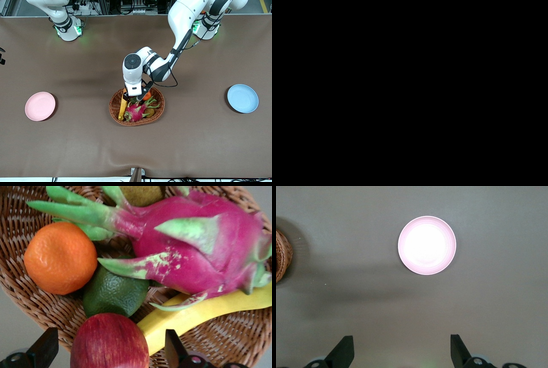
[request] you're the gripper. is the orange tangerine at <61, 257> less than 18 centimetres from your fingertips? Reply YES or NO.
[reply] YES
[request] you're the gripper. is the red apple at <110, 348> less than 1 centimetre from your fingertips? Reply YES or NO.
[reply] NO
